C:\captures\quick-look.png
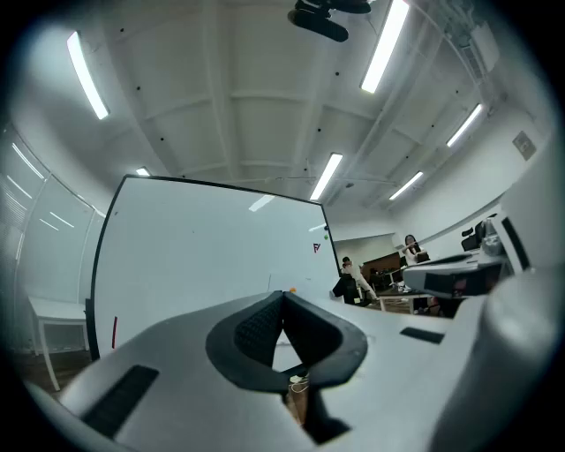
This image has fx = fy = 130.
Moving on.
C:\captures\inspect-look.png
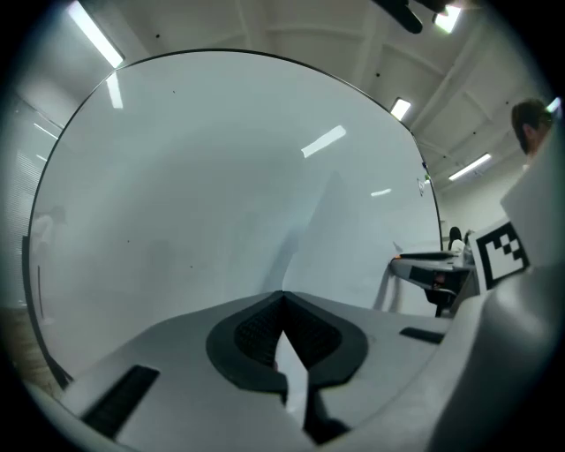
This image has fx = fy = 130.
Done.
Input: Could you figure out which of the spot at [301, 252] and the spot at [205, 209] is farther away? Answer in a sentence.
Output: The spot at [301, 252] is more distant.
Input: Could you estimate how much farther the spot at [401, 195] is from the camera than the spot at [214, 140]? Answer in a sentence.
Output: That's about 0.09m.
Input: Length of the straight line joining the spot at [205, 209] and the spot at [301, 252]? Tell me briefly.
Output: Approximately 0.12m.
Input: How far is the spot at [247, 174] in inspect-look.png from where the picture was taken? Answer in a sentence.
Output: It's roughly 0.15m from the lens.
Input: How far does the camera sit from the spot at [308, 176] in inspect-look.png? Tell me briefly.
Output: Maybe 0.17m.
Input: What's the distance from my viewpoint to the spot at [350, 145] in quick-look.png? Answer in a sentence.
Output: The camera is 2.71m from the spot at [350, 145] in quick-look.png.
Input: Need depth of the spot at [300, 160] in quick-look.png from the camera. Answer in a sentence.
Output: It's about 3.01m away.
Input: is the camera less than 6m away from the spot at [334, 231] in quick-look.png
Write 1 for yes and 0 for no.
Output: 1
